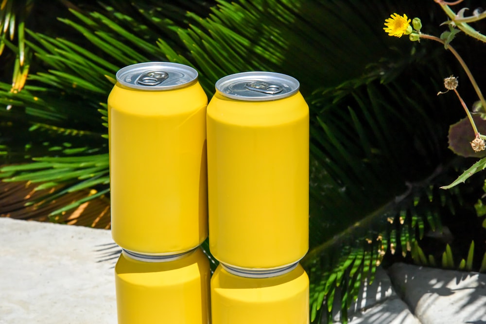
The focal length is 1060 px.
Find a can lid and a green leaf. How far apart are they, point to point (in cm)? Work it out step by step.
Can lid: at (257, 86), depth ≈ 67.9 cm
Green leaf: at (78, 202), depth ≈ 95.9 cm
Offset across the image ≈ 18.0 cm
Depth offset = 95.9 - 67.9 = 28.0 cm
Straight-line distance = sqrt(offset across the image^2 + depth offset^2) = sqrt(18.0^2 + 28.0^2) = 33.3 cm
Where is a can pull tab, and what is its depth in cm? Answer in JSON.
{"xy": [263, 87], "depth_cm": 67.6}
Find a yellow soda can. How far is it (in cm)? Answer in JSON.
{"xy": [257, 171], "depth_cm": 65.8}
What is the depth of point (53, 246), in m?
0.991
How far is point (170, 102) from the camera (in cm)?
66.9
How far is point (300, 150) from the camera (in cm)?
67.0
